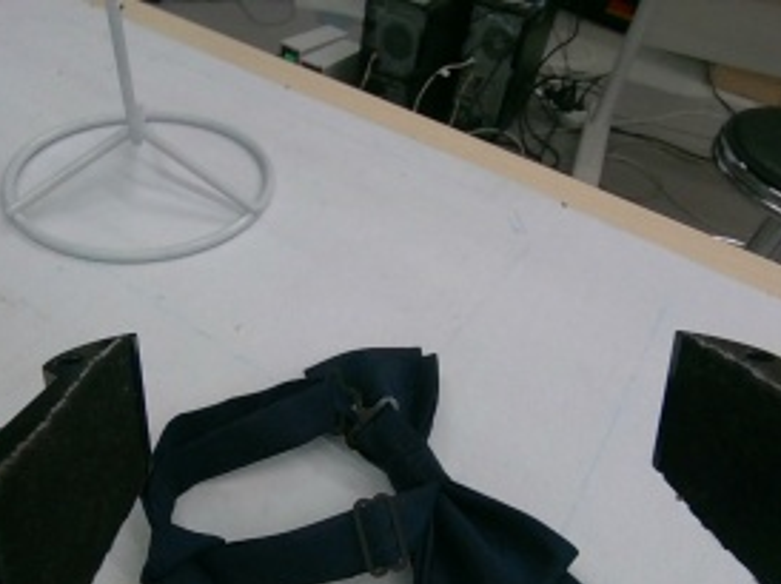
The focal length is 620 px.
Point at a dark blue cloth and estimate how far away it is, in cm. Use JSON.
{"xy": [488, 559], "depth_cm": 18.3}
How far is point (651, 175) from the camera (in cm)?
173.9
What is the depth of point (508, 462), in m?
0.226
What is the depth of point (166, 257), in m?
0.285
